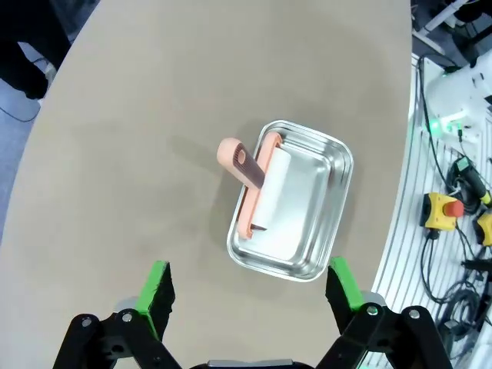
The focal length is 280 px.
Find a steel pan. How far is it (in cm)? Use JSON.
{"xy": [295, 224], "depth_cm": 38.2}
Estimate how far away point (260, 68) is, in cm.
39.9
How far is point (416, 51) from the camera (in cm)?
138.2
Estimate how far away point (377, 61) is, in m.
0.43
